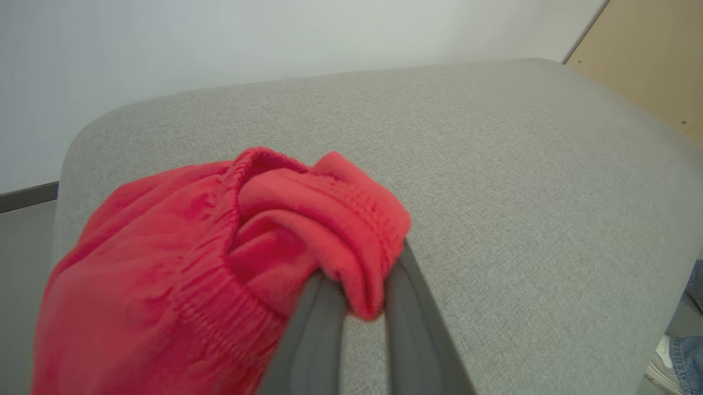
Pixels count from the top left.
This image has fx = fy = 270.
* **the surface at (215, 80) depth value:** 55.3 cm
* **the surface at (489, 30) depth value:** 77.0 cm
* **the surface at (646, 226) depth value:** 29.3 cm
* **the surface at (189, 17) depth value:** 45.9 cm
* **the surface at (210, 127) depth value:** 28.3 cm
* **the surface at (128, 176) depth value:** 23.4 cm
